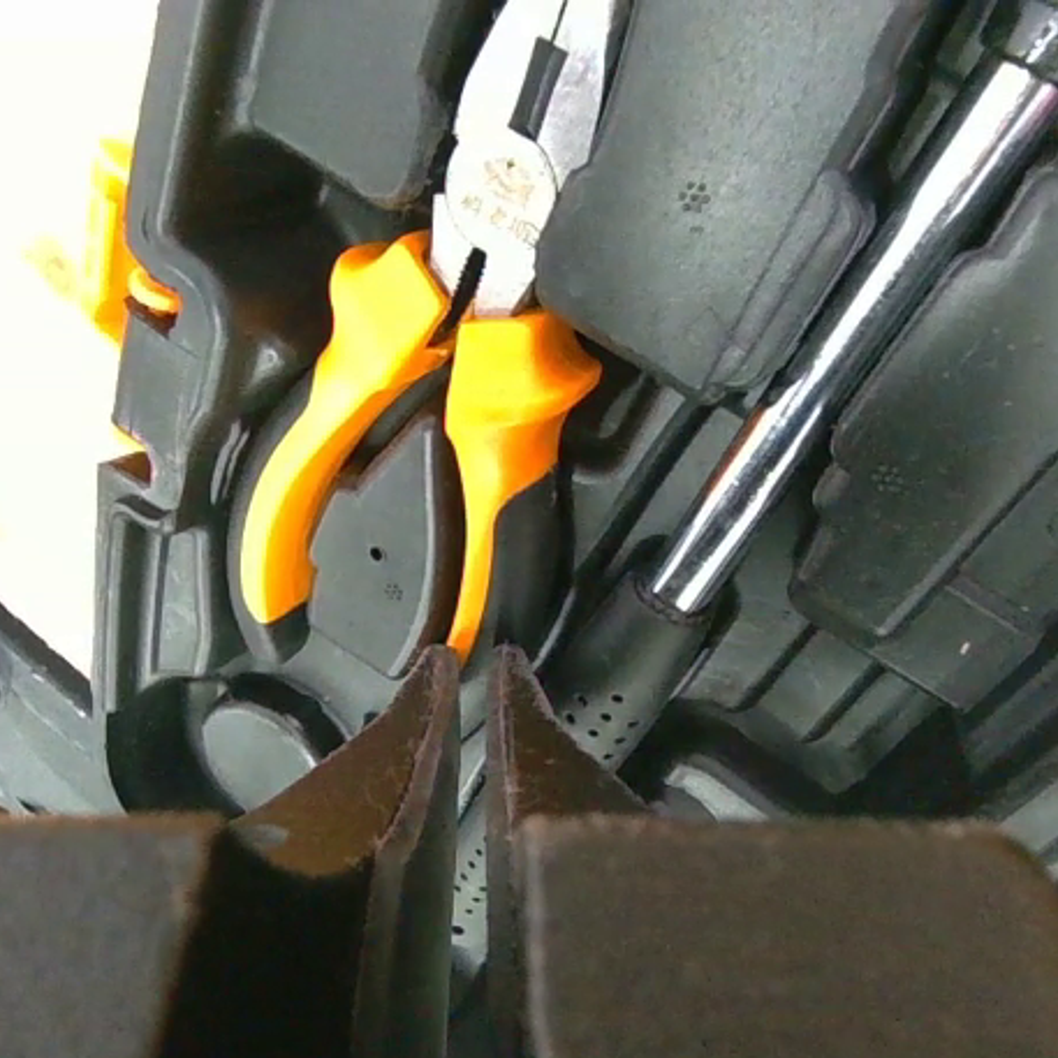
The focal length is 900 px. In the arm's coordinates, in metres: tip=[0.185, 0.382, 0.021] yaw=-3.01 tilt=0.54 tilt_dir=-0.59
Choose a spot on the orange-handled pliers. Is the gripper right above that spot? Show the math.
Orange-handled pliers: at (420, 302)
Going straight down, the gripper lands at: (480, 668)
Gap right in the image ~ -0.005 m
Gap up in the image ~ 0.061 m
Image right, in the arm's axes = (cos(yaw), sin(yaw)) = (cos(-3.01), sin(-3.01)) = (-0.991, -0.131)
Image up, in the arm's axes = (-sin(yaw), cos(yaw)) = (0.131, -0.991)
Move = gap right * image right + gap up * image up = -0.005 * (-0.991, -0.131) + 0.061 * (0.131, -0.991) = (0.013, -0.060) m
Target = tip + move = (0.185, 0.382) + (0.013, -0.060) = (0.198, 0.322) m
Length of the move = sqrt(0.013**2 + (-0.060)**2) = 0.061 m
Lined up (within 0.02 m)? 0.061 >= 0.02, so no
